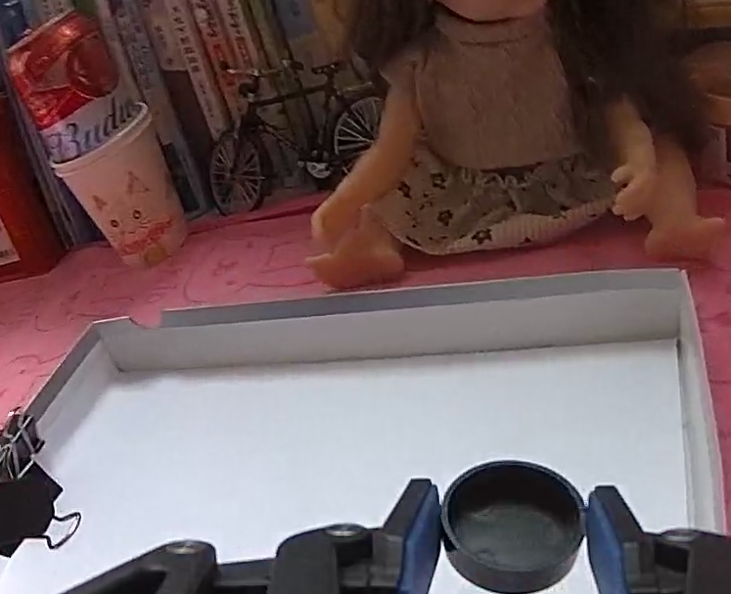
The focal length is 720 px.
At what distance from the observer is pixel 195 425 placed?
339 mm

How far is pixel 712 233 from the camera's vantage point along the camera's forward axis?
0.310 meters

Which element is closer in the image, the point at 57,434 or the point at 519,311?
the point at 519,311

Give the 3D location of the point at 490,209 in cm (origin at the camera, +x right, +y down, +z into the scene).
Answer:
(6.7, -4.7, 38.9)

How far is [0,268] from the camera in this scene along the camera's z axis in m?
0.605

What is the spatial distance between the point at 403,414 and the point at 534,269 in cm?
11.2

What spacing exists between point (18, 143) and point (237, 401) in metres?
0.358

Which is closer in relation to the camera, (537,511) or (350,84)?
(537,511)

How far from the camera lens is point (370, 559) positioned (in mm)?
102

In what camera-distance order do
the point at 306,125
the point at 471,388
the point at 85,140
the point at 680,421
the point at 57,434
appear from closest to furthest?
the point at 680,421
the point at 471,388
the point at 57,434
the point at 85,140
the point at 306,125

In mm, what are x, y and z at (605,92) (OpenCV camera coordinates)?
(118, -105, 344)

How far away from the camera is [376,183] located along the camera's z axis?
39.7cm

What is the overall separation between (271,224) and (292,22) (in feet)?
0.476

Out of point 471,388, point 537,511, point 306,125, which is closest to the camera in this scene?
point 537,511

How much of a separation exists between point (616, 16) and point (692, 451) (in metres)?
0.222

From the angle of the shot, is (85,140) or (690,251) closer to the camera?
(690,251)

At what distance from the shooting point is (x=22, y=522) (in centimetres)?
20.8

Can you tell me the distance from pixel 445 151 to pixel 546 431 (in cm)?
19.0

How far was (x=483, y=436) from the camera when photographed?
0.911ft

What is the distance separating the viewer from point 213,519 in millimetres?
286

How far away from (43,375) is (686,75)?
1.375 feet

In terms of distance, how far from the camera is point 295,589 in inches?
3.20

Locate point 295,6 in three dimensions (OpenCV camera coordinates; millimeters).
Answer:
(-56, -204, 489)
